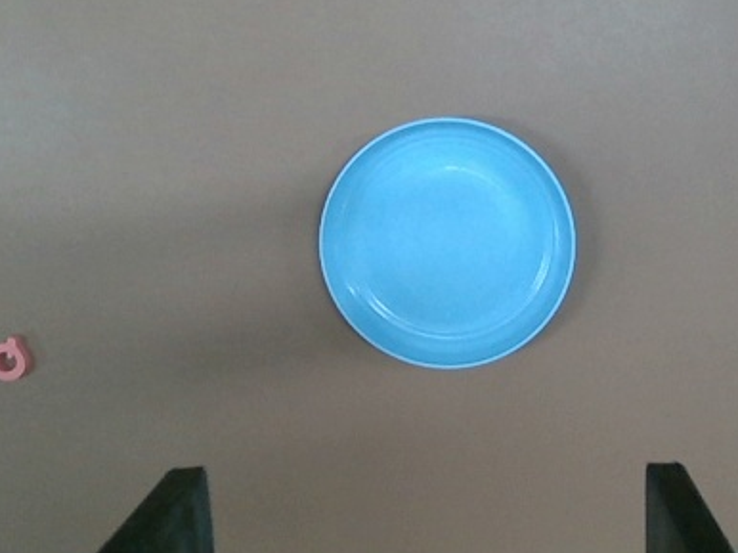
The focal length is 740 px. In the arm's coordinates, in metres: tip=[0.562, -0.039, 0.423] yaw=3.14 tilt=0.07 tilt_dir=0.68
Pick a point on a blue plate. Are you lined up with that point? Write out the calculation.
Blue plate: at (448, 242)
Spot straight below the gripper: (486, 196)
Gap right in the image ≈ -0.031 m
Gap up in the image ≈ -0.036 m
Image right, in the arm's axes = (cos(yaw), sin(yaw)) = (cos(3.14), sin(3.14)) = (-1.000, 0.002)
Image up, in the arm's axes = (-sin(yaw), cos(yaw)) = (-0.002, -1.000)
Move = gap right × image right + gap up × image up = -0.031 × (-1.000, 0.002) + (-0.036) × (-0.002, -1.000) = (0.031, 0.036) m
Goal = tip + move = (0.562, -0.039) + (0.031, 0.036) = (0.593, -0.003) m
Distance to move = √(0.031² + 0.036²) = 0.048 m
Lined up (within 0.02 m)? 0.048 ≥ 0.02, so no
